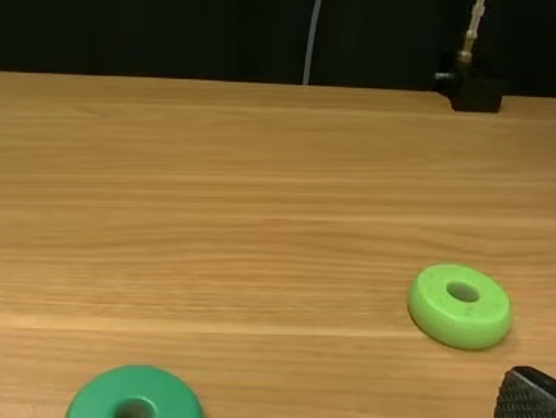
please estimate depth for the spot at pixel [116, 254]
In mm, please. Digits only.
352

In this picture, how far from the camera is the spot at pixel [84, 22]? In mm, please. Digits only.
658

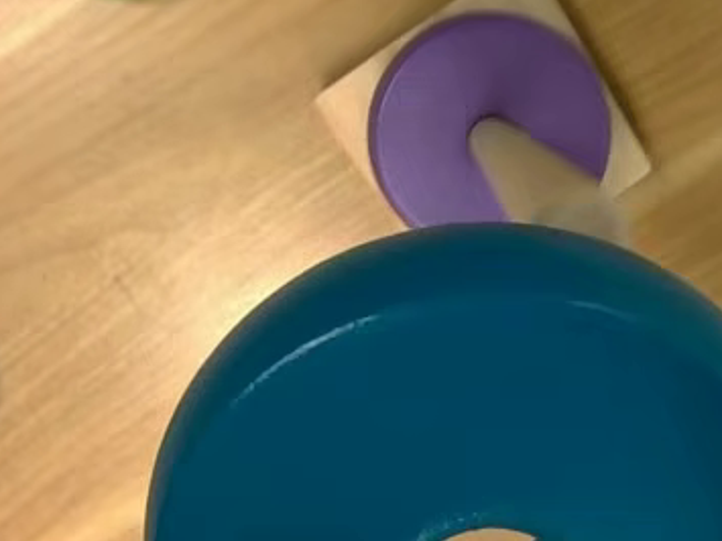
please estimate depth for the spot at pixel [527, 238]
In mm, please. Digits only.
75

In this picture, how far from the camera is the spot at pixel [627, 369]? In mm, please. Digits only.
69

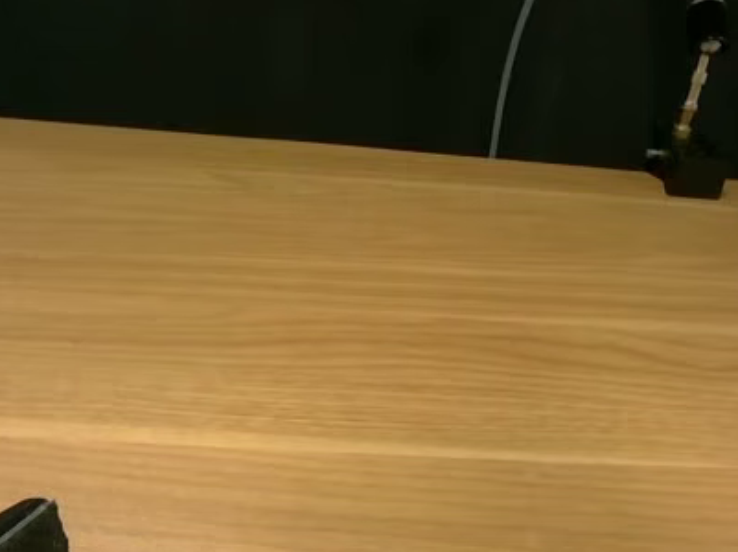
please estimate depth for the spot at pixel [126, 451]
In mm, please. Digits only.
299

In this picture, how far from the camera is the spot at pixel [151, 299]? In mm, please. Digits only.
396

